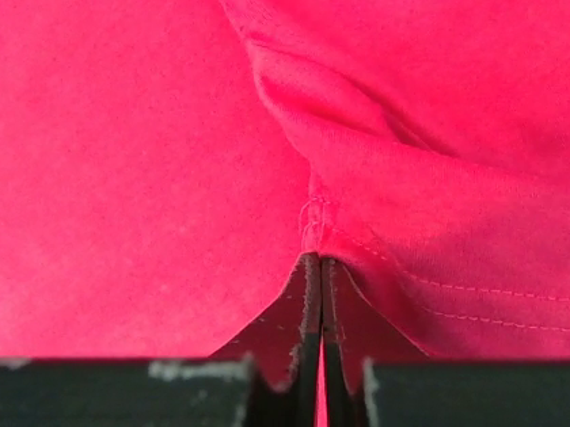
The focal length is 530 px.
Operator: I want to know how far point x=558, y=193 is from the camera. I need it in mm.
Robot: 124 millimetres
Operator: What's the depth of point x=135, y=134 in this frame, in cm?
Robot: 15.7 centimetres
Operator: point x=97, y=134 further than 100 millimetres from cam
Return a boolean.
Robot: true
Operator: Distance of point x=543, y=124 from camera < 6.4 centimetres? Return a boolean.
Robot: false
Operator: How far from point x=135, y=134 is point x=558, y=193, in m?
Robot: 0.116 metres
